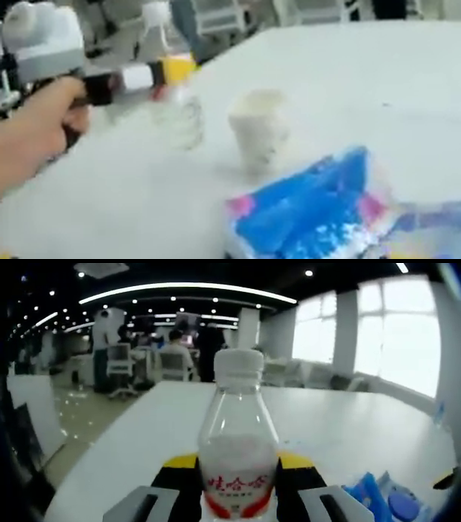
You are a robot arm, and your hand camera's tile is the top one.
Estimate the physical length of the small paper cup at pixel 258,128 from the picture.
[A] 9.7 cm
[B] 29.9 cm
[C] 5.5 cm
[D] 17.0 cm
A
11 cm wide hole, the small paper cup at pixel 258,128 pass or not
[A] Yes
[B] No
A
How far from the camera would you say the small paper cup at pixel 258,128 is?
[A] 16.4 cm
[B] 23.0 cm
[C] 32.4 cm
C
Give the depth of the blue tissue packet at pixel 301,216 relative to the camera.
[A] 119.9 cm
[B] 21.3 cm
[C] 37.9 cm
[D] 67.4 cm
B
